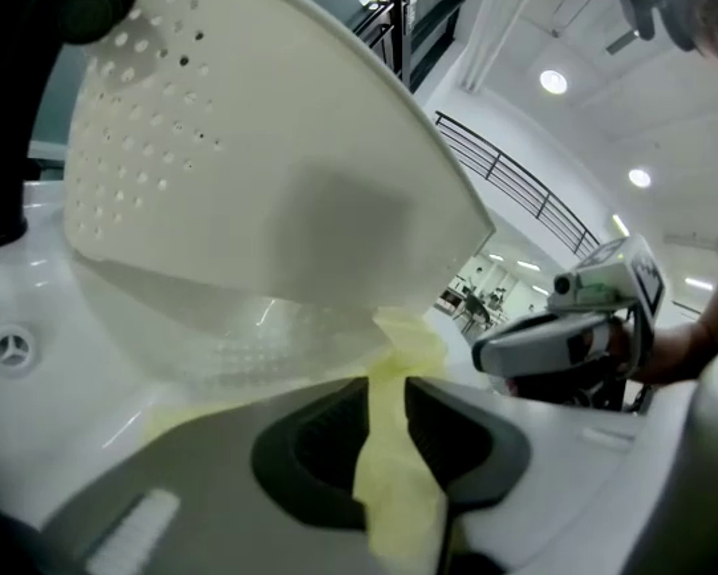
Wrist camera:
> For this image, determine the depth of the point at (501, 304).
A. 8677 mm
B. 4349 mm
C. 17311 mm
B
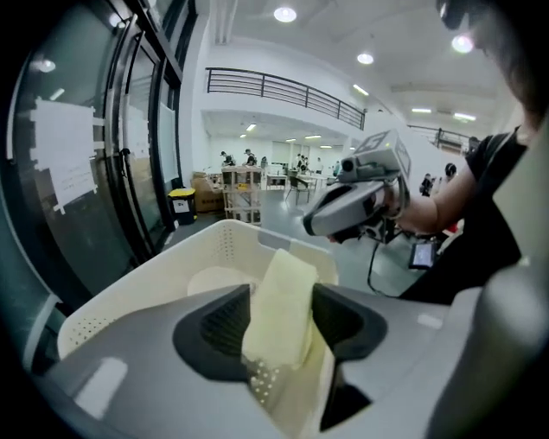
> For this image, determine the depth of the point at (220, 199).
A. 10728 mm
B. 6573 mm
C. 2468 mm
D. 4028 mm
C
